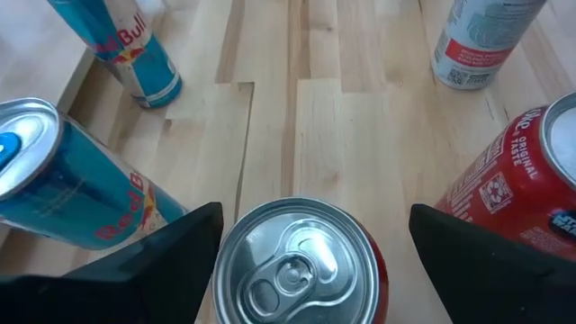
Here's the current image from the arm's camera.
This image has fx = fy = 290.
Looking from the camera, where would a wedge on the silver-and-blue can at <76, 197> stop it from drifting sideways into the red Coca-Cola can at <510, 194>, left or right?
Right.
Which vertical edge of the frame is the closest one to the silver-and-blue can at <76, 197>, right or left?
Left.
Gripper's leading side when heading for the red Coca-Cola can at <510, 194>, camera view: left or right?
Right.
